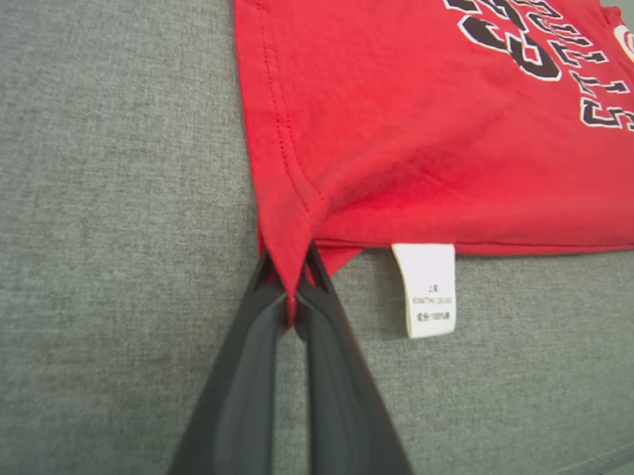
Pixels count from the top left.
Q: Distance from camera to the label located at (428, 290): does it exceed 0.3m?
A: no
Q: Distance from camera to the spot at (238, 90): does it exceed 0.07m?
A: yes
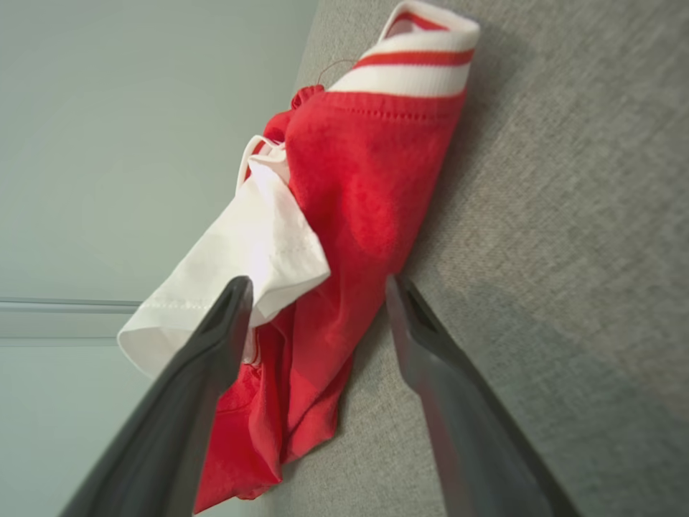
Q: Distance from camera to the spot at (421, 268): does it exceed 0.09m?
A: yes
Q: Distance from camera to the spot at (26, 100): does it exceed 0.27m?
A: yes
